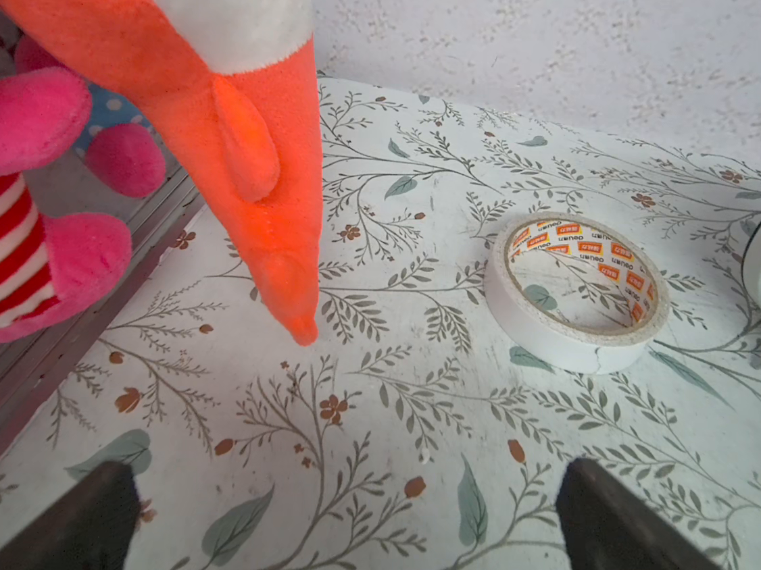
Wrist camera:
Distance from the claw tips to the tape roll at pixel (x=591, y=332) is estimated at 17.0 centimeters.
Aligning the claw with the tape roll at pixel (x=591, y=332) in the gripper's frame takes 11.4 centimeters right and 5.5 centimeters down.
